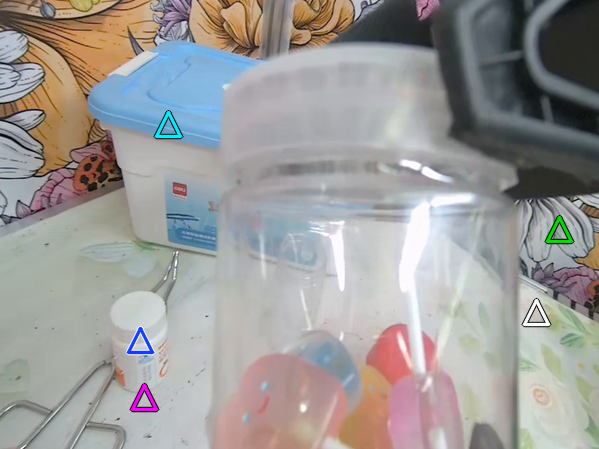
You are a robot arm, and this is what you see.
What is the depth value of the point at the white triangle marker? around 550 millimeters
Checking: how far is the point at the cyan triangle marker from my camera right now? around 421 millimeters
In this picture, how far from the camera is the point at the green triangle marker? around 616 millimeters
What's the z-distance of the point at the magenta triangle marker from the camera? around 396 millimeters
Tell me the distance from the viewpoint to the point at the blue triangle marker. around 361 millimeters
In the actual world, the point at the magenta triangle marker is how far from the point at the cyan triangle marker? around 242 millimeters
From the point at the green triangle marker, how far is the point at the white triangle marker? around 159 millimeters
